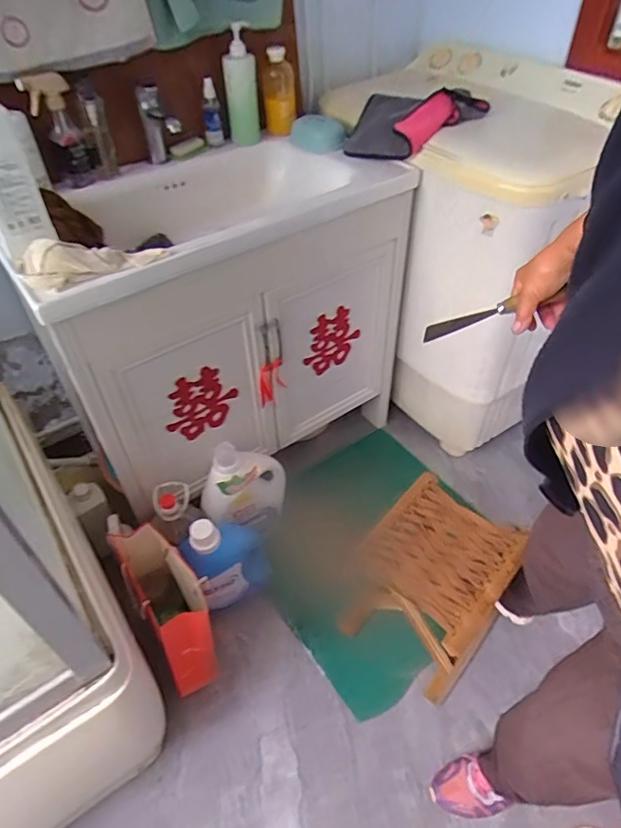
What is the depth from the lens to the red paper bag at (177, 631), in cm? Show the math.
Edge pixels: (117, 517), (201, 689)
Physical span parallel to the image plane ≈ 39.3 cm
Span in pixels = sqrt((201 - 117)^2 + (689 - 517)^2) = 191 px
Focal length ≈ 530 px
Depth = focal length * physical span / span in pixels = 530 * 39.3 / 191 = 109.1 cm
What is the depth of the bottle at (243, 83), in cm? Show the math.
Edge pixels: (236, 21), (244, 146)
Physical span parallel to the image plane ≈ 27.2 cm
Span in pixels = sqrt((244 - 236)^2 + (146 - 21)^2) = 125 px
Depth = focal length * physical span / span in pixels = 530 * 27.2 / 125 = 115.3 cm
